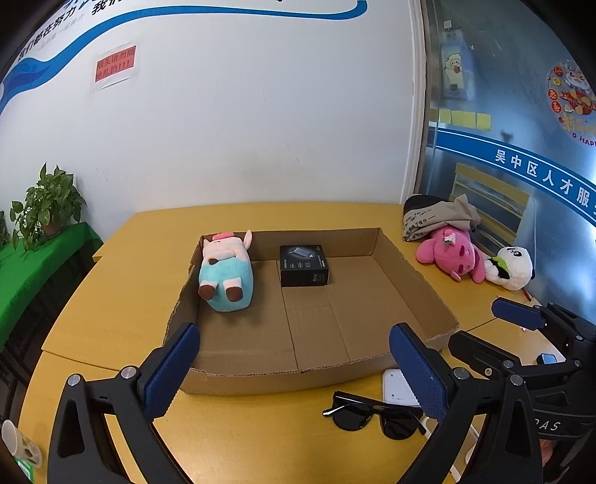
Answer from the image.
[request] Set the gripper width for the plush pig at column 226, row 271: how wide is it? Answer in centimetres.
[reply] 9.2 centimetres
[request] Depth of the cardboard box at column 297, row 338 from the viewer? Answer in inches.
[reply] 14.4 inches
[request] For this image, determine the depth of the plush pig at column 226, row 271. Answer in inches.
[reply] 14.4 inches
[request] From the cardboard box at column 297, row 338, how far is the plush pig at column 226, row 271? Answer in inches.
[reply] 6.4 inches
